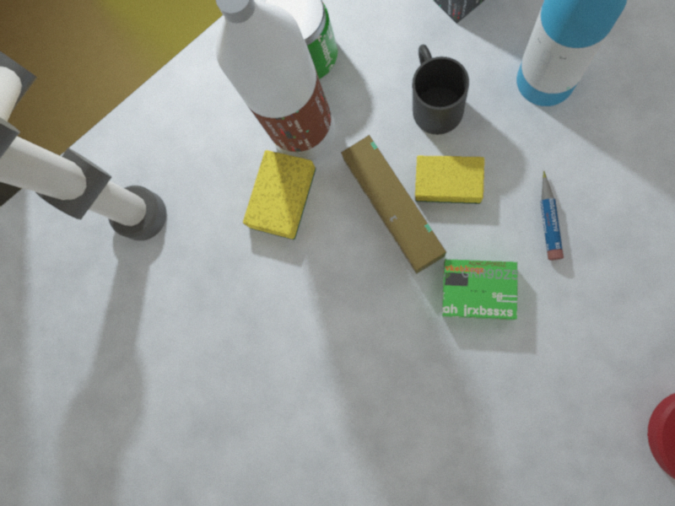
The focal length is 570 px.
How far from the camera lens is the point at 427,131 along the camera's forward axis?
0.757 m

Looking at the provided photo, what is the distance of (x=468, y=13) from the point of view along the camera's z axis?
0.777 m

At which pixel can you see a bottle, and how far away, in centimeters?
(275, 76), 54.4 centimeters

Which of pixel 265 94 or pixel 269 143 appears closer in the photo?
pixel 265 94

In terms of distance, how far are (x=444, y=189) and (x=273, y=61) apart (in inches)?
11.25

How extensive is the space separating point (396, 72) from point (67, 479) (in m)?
0.706

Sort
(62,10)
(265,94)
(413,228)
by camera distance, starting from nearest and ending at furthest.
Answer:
1. (265,94)
2. (413,228)
3. (62,10)

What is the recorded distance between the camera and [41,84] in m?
1.894

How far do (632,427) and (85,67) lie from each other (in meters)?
1.886

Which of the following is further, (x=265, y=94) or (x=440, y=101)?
(x=440, y=101)

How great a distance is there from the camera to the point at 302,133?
0.683 m

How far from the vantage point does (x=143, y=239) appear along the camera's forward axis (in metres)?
0.778

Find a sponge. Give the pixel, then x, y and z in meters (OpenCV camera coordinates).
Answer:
(279,194), at (-0.076, -0.077, 0.742)

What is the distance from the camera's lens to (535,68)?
0.672 m

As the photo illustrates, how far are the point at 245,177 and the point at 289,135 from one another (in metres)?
0.133

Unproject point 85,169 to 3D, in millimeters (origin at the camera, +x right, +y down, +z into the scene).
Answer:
(-273, -91, 613)

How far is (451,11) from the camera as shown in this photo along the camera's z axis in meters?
0.762

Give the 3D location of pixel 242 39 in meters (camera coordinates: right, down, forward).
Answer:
(-0.085, -0.192, 0.509)

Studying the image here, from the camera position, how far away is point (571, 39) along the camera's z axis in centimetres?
58.2

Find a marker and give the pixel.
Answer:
(550, 222)
